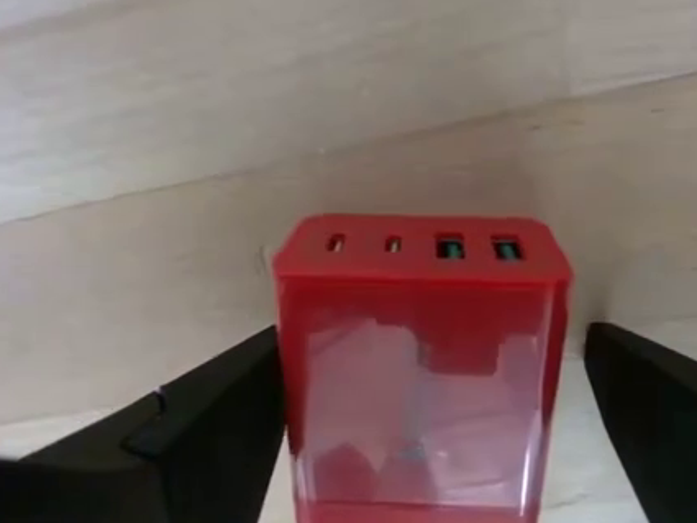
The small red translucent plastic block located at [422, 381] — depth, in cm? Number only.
8.1
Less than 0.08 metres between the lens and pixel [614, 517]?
Nope.
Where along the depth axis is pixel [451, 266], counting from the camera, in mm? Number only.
79
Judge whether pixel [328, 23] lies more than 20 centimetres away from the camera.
Nope.
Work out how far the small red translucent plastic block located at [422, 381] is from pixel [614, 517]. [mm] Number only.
78
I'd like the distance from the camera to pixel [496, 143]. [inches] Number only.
3.5
